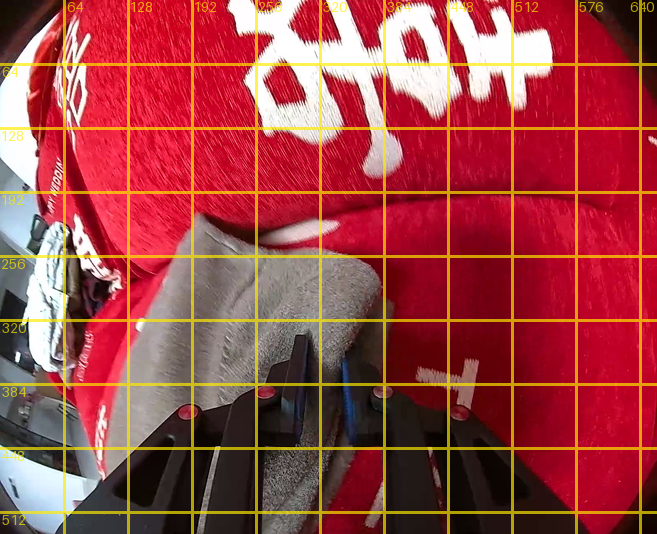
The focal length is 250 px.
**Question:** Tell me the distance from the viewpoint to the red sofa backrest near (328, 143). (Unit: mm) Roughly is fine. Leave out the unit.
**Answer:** 137

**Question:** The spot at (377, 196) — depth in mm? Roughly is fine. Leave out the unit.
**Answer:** 182

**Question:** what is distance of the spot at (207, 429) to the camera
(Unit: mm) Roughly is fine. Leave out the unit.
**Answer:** 62

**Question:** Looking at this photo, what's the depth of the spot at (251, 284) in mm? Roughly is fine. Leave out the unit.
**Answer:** 156

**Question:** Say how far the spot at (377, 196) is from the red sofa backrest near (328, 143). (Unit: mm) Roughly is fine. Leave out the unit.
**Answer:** 61

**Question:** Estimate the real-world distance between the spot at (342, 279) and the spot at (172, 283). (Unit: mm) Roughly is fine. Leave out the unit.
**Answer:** 124

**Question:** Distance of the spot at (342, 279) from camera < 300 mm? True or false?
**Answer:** True

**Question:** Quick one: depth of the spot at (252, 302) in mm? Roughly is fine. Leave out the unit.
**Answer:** 140

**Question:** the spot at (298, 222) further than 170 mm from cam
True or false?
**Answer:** True

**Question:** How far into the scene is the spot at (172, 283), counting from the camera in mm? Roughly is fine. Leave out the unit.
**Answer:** 162

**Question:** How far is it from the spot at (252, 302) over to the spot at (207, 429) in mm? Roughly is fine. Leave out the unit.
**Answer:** 85

